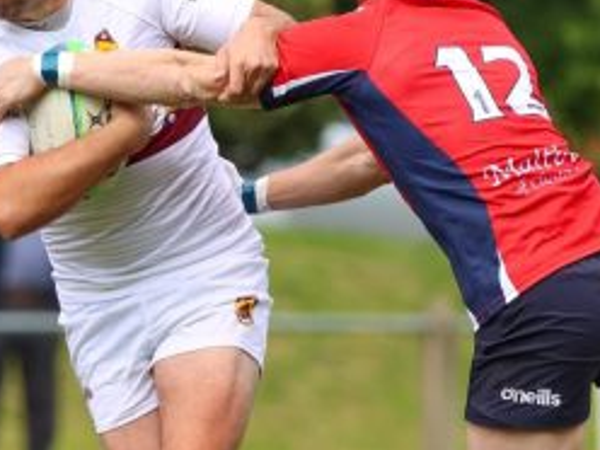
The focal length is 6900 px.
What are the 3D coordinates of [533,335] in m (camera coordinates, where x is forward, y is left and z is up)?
(17.23, -0.58, -0.27)

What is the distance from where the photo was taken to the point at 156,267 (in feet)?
63.4

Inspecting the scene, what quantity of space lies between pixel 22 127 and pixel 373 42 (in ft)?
3.86

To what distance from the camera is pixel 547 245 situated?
17375 millimetres

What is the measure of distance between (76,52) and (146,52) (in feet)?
0.86

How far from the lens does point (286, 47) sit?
17.6 m

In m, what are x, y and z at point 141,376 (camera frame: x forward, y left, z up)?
(19.31, 0.44, -0.42)

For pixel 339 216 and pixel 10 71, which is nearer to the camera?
pixel 10 71

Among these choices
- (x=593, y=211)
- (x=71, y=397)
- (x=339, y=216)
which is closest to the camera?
(x=593, y=211)

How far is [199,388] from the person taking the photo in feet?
62.1

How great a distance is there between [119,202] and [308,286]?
3354cm

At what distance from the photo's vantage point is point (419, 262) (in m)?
54.6

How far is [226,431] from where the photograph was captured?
1884 centimetres

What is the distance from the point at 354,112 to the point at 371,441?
30843 mm

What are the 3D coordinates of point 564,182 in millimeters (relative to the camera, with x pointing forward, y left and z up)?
(17612, -675, 108)

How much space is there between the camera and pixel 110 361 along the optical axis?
19382mm

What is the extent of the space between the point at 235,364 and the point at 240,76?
1.75 metres

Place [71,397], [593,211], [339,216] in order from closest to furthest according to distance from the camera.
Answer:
[593,211] < [71,397] < [339,216]

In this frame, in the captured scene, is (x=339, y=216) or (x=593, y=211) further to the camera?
(x=339, y=216)

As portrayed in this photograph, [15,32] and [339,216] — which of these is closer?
[15,32]

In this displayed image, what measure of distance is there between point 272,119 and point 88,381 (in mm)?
31749

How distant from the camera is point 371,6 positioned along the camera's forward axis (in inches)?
701

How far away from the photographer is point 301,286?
173ft
